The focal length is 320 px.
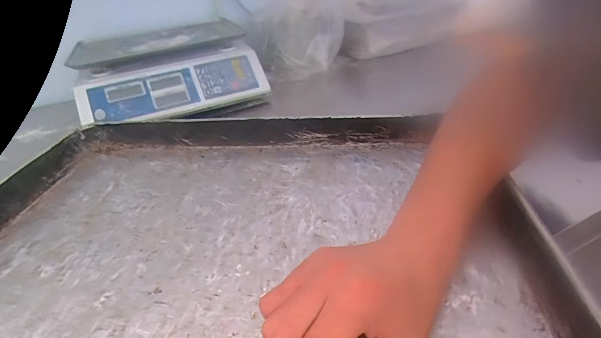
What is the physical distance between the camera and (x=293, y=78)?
0.816 meters

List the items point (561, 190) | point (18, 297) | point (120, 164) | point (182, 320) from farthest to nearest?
1. point (120, 164)
2. point (561, 190)
3. point (18, 297)
4. point (182, 320)

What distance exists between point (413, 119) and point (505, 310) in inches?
11.26

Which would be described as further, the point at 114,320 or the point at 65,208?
the point at 65,208

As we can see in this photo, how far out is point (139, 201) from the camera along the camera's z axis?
16.65 inches

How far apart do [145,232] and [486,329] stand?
35.1 cm

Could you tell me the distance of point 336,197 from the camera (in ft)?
1.294

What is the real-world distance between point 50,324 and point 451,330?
0.342 meters

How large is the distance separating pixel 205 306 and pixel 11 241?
276mm

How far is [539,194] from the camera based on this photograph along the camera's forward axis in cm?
40.8

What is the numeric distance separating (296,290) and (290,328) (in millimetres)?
28

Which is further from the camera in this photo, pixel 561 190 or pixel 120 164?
pixel 120 164

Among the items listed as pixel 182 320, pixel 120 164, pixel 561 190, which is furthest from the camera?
pixel 120 164

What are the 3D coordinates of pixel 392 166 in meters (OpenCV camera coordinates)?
(0.126, -0.003, 0.437)

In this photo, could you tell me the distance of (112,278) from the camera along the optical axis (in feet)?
1.066

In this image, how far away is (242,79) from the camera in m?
0.637

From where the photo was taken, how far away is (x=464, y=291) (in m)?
0.277

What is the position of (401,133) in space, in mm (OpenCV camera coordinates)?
(152, -53, 480)

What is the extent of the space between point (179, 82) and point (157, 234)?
0.345 m

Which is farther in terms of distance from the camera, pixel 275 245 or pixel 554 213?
pixel 554 213

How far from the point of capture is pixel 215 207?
15.73 inches

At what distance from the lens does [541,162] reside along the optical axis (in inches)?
15.31

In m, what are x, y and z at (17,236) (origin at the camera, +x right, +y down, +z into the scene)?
(-0.339, 0.081, 0.391)
